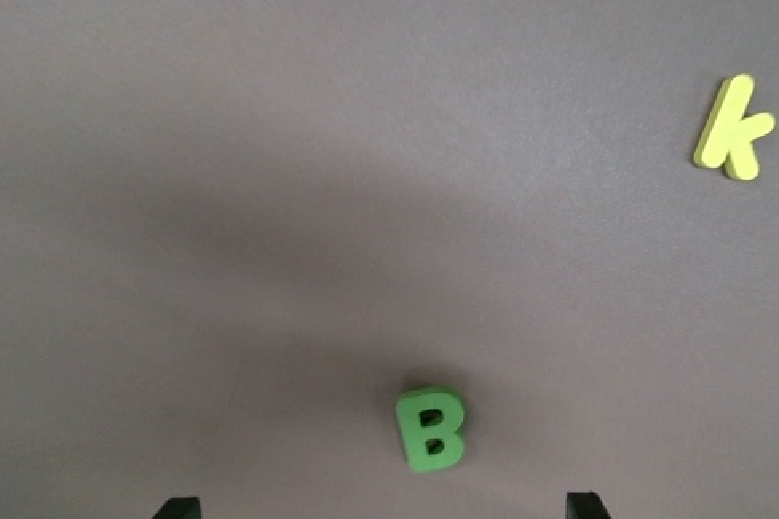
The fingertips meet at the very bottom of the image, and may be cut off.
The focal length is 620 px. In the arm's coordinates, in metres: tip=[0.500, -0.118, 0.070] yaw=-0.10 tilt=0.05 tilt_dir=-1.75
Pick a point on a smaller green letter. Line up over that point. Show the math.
Smaller green letter: at (431, 412)
Where the gripper would land: (396, 404)
Gap right in the image ≈ 0.013 m
Gap up in the image ≈ -0.006 m
Image right, in the arm's axes = (cos(yaw), sin(yaw)) = (cos(-0.10), sin(-0.10)) = (0.995, -0.100)
Image up, in the arm's axes = (-sin(yaw), cos(yaw)) = (0.100, 0.995)
Move = gap right × image right + gap up × image up = 0.013 × (0.995, -0.100) + (-0.006) × (0.100, 0.995) = (0.012, -0.007) m
Target = tip + move = (0.500, -0.118) + (0.012, -0.007) = (0.512, -0.125) m
Length of the move = √(0.012² + (-0.007)²) = 0.014 m
Lined up to begin with (within 0.02 m)? 0.014 < 0.02, so yes
